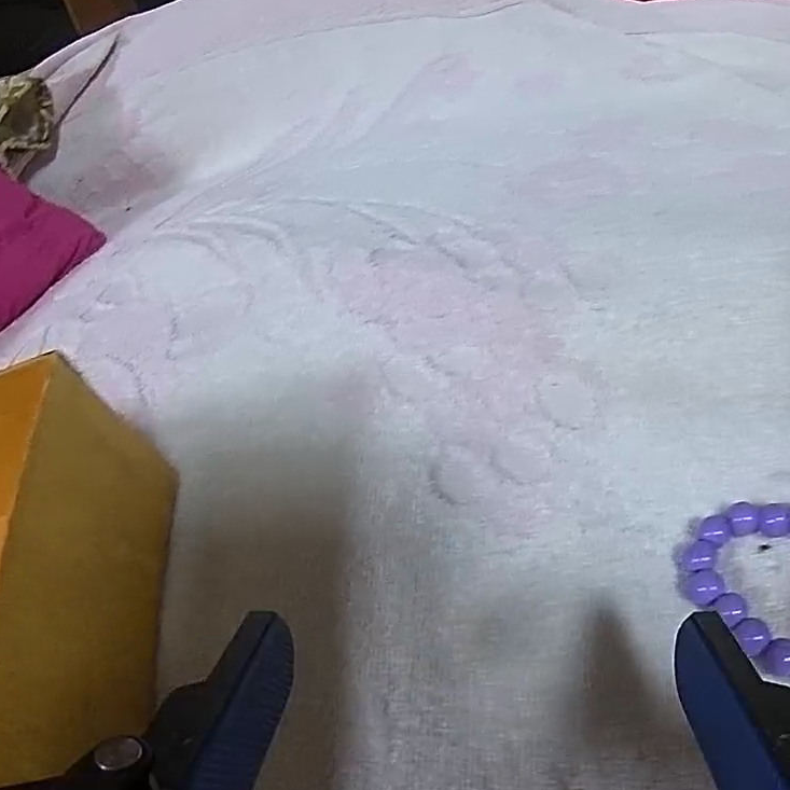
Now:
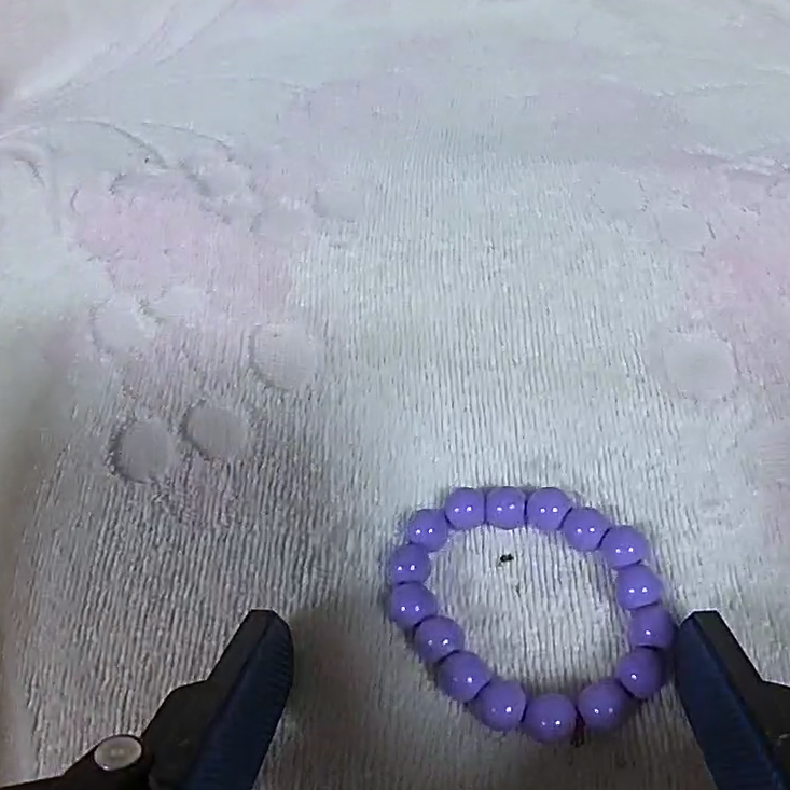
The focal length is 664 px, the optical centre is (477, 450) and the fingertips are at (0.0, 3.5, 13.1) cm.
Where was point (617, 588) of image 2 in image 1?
out of view
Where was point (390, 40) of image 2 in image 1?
[577, 123]
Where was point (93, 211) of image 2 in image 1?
[355, 282]
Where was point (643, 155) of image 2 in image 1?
out of view
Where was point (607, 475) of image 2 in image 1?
out of view
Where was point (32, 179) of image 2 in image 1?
[276, 252]
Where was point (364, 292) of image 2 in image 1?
[627, 347]
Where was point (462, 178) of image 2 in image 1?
[688, 251]
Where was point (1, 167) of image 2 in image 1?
[232, 241]
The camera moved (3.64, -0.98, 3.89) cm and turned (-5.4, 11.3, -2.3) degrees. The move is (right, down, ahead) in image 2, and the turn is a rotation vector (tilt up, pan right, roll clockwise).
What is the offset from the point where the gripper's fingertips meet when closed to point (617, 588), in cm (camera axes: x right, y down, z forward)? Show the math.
Match in image 1: out of view, so can't triangulate
Depth by eye ~ 12.4 cm
Right of the camera = (x - centre x) * depth / focal length = (617 - 477) * 12.4 / 664 = 2.6 cm
Down from the camera = (y - centre y) * depth / focal length = (588 - 450) * 12.4 / 664 = 2.6 cm
From the fingertips = (right, down, depth) - fingertips = (2.6, 2.6, 12.4) - (0.0, 3.5, 13.1) = (2.6, -0.9, -0.7) cm
Between the fingers? maybe
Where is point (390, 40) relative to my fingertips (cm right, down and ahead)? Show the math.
Match in image 1: (577, 123)
Lens distortion: too large to triangulate
Depth by eye ~ 24.6 cm
Right of the camera ~ -3.7 cm
Down from the camera ~ -17.8 cm
From the fingertips = (right, down, depth) - fingertips = (-3.7, -17.8, 24.6) - (0.0, 3.5, 13.1) = (-3.7, -21.3, 11.5) cm
Between the fingers? no
